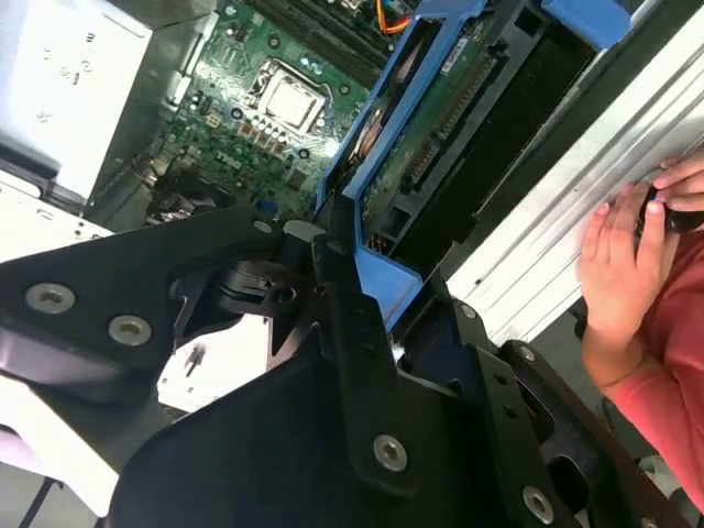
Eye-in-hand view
Need depth of the disk @ [430, 122] from the camera. [centimeters] Round it. Leave out the unit. Answer: 13
Depth to the spot at pixel [102, 468], please. [centimeters] Round it. Leave out the unit. Answer: 6
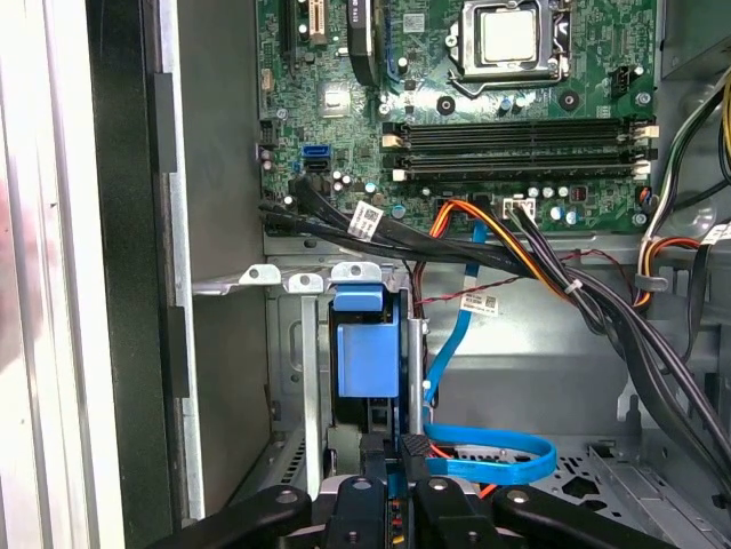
Need depth of the disk @ [368, 358] from the camera. [centimeters] Round it. Leave out the unit. Answer: 16
Depth to the spot at pixel [538, 520], please. [centimeters] Round it. Leave out the unit. Answer: 10
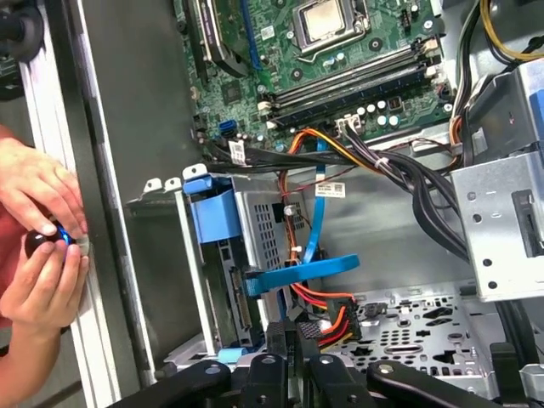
Need depth of the spot at pixel [317, 20] from the camera. [centimeters] Round it. Leave out the unit. Answer: 31
Depth to the spot at pixel [131, 230], please. [centimeters] Round it. Leave out the unit. Answer: 23
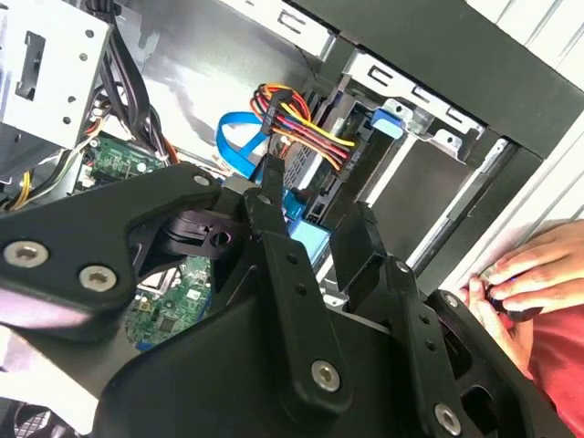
Need depth of the spot at pixel [570, 257] from the camera. [centimeters] Round it. Leave out the unit. Answer: 41
Depth to the spot at pixel [474, 23], please. [centimeters] Round it. Leave out the unit. Answer: 16
